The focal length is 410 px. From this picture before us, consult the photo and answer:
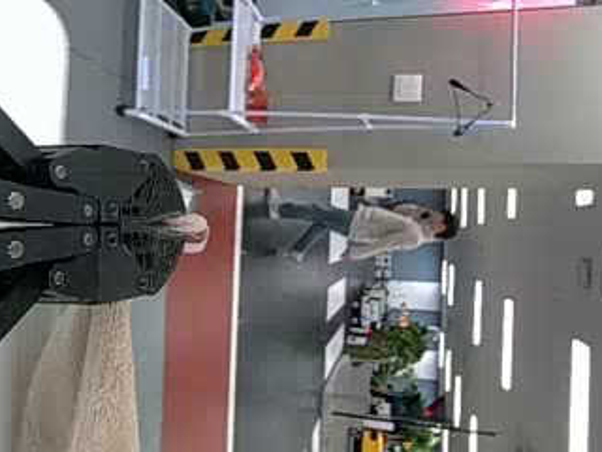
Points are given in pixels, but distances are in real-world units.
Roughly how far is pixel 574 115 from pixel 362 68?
0.925 metres

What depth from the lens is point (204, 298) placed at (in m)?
2.608

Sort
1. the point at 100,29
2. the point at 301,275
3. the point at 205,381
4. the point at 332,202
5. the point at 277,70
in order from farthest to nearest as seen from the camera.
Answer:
the point at 332,202, the point at 301,275, the point at 205,381, the point at 277,70, the point at 100,29

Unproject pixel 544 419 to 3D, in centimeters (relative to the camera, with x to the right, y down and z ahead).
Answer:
(256.5, 203.3, 414.3)

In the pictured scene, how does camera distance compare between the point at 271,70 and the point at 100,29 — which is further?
the point at 271,70

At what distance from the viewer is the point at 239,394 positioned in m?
3.184

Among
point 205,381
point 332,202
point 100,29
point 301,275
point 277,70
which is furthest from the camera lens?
point 332,202

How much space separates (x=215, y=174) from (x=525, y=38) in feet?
5.445

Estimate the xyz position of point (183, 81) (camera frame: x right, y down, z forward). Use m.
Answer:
(-0.573, -0.706, 2.013)

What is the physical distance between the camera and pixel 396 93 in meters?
1.809

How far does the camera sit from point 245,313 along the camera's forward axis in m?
3.267

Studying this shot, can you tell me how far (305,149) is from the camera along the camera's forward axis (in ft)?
6.286

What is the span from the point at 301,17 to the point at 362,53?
359mm

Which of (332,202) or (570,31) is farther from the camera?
(332,202)

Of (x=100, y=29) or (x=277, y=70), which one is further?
(x=277, y=70)

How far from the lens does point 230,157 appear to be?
202.6 cm

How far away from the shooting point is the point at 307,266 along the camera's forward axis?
16.971 ft

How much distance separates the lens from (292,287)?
14.782 feet

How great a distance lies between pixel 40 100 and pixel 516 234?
19.755ft

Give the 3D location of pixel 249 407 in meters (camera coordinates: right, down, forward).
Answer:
(-0.425, 1.503, 3.391)

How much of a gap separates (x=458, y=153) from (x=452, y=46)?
482 millimetres

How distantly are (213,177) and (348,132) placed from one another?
952 mm

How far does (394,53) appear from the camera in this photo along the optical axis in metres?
1.831
